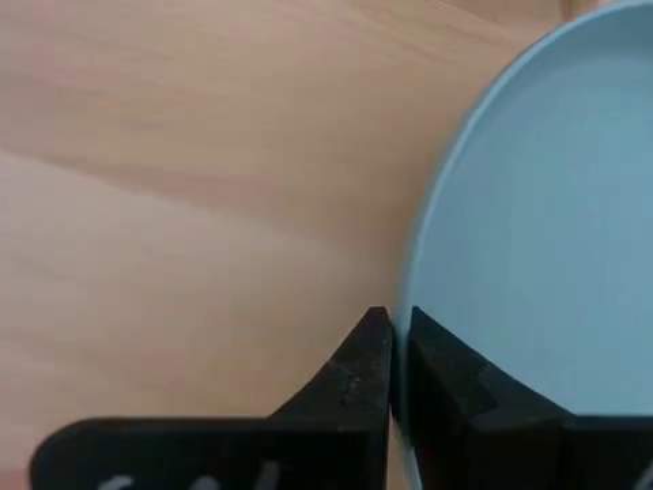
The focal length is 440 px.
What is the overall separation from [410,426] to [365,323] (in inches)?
0.92

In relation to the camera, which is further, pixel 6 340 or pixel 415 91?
pixel 415 91

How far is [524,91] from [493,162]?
0.076 feet

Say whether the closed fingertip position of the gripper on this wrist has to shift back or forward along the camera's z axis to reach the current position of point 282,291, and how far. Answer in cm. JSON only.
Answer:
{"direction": "forward", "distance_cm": 3.7}

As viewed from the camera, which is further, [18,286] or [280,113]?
[280,113]

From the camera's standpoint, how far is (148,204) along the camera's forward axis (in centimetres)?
14.3

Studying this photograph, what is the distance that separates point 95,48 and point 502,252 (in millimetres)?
145

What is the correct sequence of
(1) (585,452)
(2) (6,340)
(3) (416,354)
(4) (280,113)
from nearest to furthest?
(1) (585,452) < (3) (416,354) < (2) (6,340) < (4) (280,113)

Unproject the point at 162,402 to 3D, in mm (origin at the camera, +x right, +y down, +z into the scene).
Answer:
(-49, 47, 135)

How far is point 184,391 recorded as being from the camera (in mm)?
136

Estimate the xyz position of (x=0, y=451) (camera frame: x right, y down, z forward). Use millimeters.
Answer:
(-89, 57, 127)

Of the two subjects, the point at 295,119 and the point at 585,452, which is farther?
the point at 295,119

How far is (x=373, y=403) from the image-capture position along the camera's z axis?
0.062 m

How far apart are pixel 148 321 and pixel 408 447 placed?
87mm

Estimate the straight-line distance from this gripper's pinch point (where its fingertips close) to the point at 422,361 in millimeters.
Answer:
28

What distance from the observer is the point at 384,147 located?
0.159 meters

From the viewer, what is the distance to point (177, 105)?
149mm

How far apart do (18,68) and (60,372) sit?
0.093 meters

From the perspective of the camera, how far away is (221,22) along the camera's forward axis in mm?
156

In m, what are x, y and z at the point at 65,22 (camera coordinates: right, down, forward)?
(-0.083, -0.071, 0.147)

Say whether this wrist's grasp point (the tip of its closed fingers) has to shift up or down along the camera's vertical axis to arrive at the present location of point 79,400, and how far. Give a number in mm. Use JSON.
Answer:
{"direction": "down", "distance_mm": 26}

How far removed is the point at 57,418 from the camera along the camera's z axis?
130 millimetres

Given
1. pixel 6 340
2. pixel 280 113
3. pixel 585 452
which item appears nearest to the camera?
pixel 585 452

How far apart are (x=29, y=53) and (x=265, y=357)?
0.394ft

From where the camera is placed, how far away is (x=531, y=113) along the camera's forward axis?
0.129m

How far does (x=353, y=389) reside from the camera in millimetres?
65

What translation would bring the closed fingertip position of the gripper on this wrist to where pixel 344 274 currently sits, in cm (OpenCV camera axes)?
(-1.2, -0.9, 4.1)
